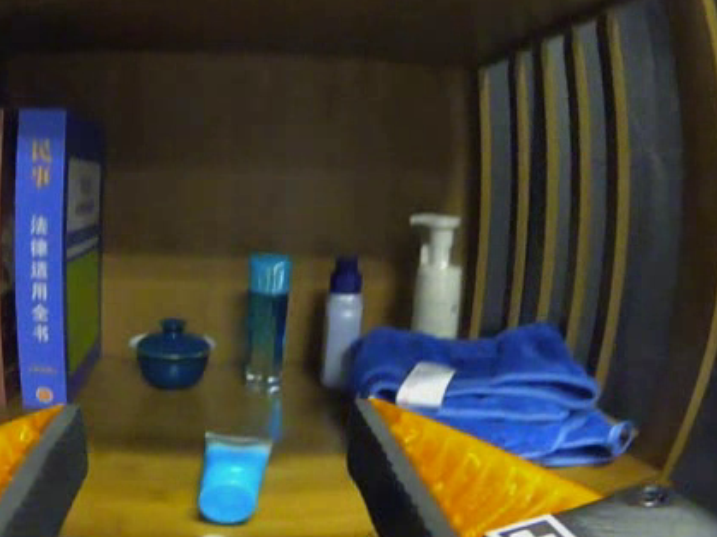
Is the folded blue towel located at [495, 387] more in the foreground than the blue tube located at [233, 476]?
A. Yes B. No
B

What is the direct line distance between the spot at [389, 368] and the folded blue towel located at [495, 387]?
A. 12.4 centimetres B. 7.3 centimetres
B

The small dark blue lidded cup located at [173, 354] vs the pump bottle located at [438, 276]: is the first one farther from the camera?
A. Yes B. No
B

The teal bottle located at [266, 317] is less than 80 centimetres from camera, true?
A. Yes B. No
A

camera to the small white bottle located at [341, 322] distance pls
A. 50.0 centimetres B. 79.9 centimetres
A

